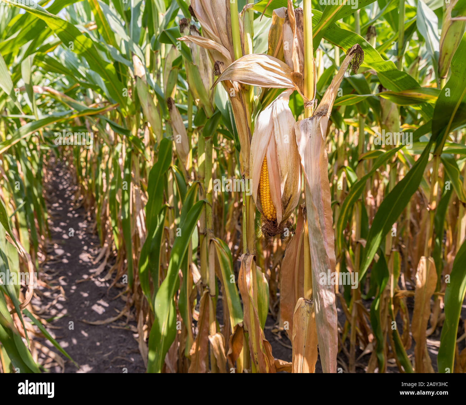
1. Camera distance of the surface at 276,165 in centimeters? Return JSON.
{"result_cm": 91.2}
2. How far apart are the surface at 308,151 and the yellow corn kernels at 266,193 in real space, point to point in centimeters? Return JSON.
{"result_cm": 14.1}
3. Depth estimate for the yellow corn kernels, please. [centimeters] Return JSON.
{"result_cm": 93.3}
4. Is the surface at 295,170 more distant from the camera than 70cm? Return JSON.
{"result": true}
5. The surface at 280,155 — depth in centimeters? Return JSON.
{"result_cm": 89.3}
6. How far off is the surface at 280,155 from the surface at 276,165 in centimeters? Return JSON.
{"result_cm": 2.6}
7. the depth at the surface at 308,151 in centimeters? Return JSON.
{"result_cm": 84.4}
